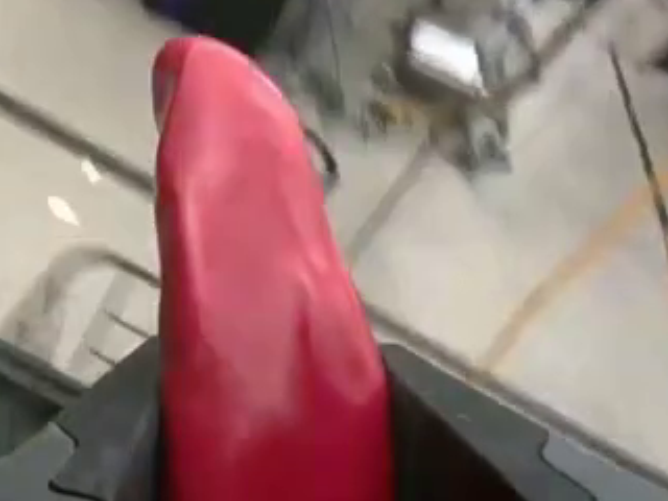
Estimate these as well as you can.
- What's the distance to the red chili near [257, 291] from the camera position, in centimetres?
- 9.1 centimetres
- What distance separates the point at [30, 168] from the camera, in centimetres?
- 156.4 centimetres
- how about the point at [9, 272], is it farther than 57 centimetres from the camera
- yes
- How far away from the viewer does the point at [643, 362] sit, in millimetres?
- 2533 millimetres
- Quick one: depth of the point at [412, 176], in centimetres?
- 251.0 centimetres
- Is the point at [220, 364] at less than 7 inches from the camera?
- yes
